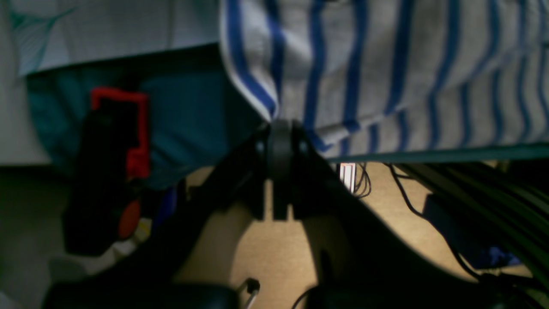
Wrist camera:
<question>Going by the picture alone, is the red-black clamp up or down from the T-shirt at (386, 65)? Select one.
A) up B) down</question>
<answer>B)</answer>
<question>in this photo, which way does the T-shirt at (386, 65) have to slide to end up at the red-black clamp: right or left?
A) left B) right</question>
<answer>A)</answer>
